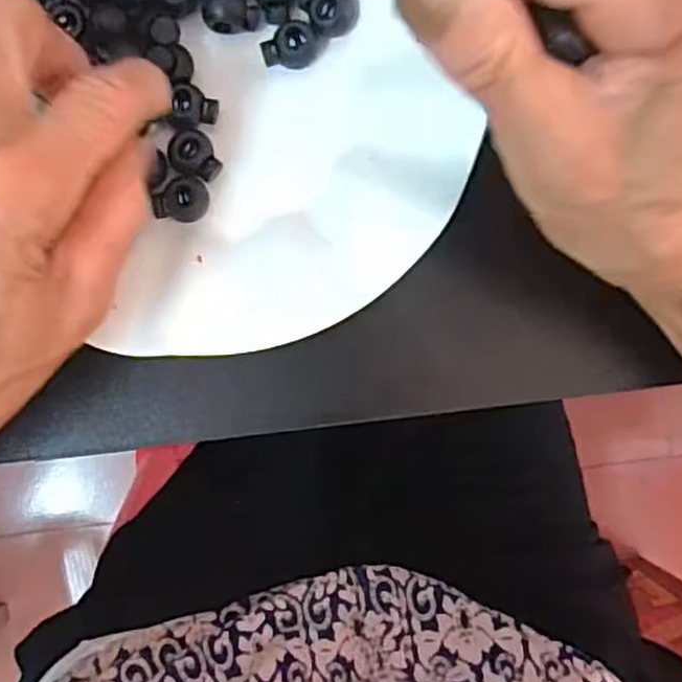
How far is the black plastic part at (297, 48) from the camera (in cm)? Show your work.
Endpoints: (267, 67), (311, 26)
Physical size ≈ 2.0 cm
Apparent size = √((311 - 267)² + (67 - 26)²) = 60 px
Focal length ≈ 740 px
Distance = focal length × physical size / apparent size = 740 × 2.0 / 60 = 24.7 cm
